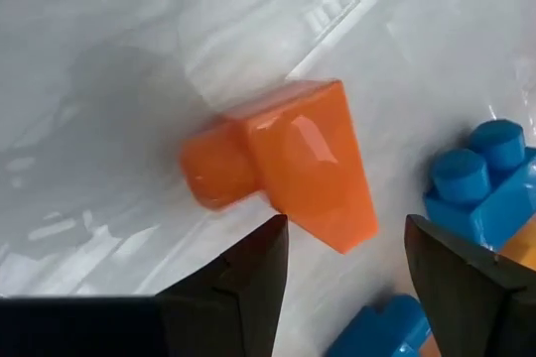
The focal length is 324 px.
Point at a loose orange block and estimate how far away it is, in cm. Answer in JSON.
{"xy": [294, 164], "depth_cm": 10.3}
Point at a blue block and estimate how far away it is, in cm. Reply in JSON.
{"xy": [487, 193], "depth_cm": 16.5}
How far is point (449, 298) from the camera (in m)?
0.077
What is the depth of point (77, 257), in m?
0.110
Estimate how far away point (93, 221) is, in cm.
11.0
